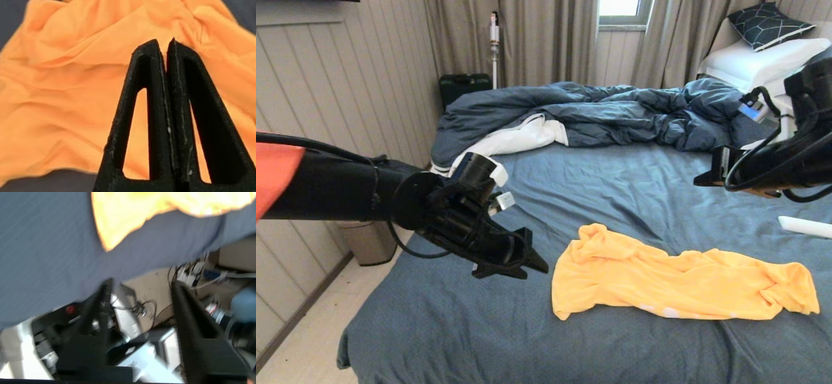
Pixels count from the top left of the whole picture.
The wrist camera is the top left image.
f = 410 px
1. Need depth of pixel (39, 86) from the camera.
388 mm
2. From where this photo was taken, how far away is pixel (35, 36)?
392 mm
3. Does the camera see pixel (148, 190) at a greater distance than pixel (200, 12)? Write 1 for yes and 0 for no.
0
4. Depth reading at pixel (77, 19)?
376 mm
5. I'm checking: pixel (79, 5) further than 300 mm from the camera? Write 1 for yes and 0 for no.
1
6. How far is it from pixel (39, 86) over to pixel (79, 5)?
84 mm
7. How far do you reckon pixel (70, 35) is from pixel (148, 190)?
308 mm
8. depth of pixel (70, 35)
377 mm
